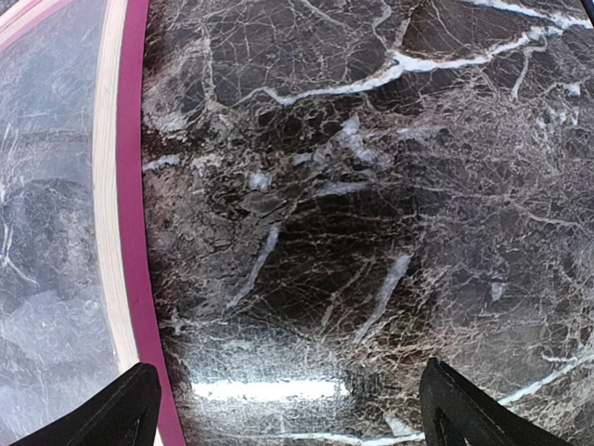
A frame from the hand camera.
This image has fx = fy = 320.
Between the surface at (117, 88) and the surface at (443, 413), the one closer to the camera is the surface at (443, 413).
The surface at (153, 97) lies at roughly 13.8 cm from the camera.
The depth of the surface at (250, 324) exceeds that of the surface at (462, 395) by 6.5 cm.
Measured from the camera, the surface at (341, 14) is 12.1 cm away.
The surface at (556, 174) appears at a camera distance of 10.5 cm.
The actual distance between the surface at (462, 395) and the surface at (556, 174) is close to 10.6 cm.
